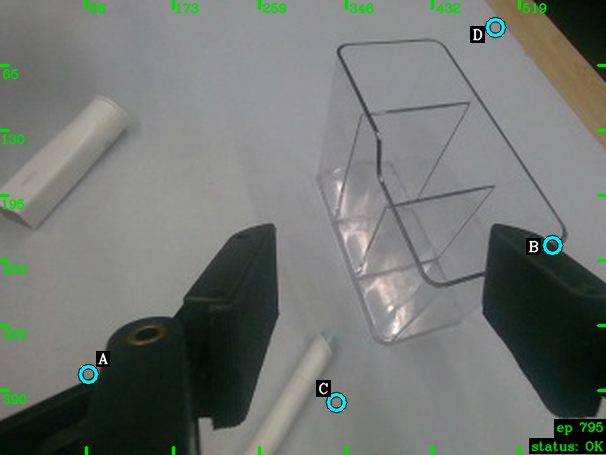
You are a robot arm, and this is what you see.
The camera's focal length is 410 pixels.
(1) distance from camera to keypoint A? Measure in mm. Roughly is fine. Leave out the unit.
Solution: 211
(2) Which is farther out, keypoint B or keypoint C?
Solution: keypoint C
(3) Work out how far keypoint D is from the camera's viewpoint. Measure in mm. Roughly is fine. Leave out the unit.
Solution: 410
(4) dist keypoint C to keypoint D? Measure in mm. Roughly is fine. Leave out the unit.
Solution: 402
